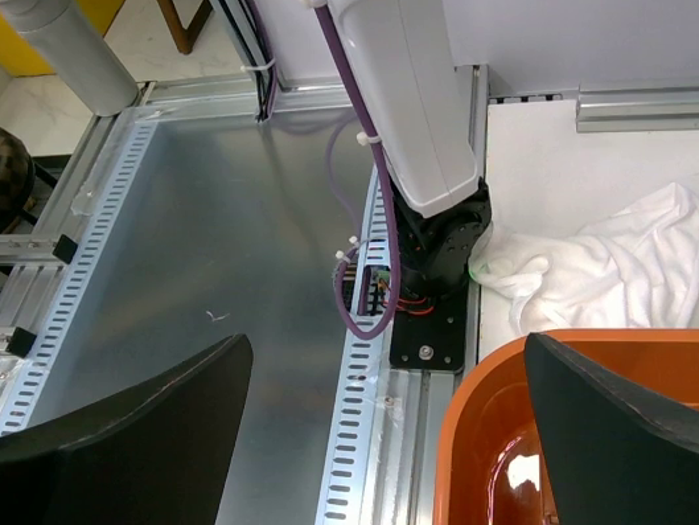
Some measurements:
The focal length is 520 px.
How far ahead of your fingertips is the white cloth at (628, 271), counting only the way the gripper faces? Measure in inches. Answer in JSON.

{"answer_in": 9.0}

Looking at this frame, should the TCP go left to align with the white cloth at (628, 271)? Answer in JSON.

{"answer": false}

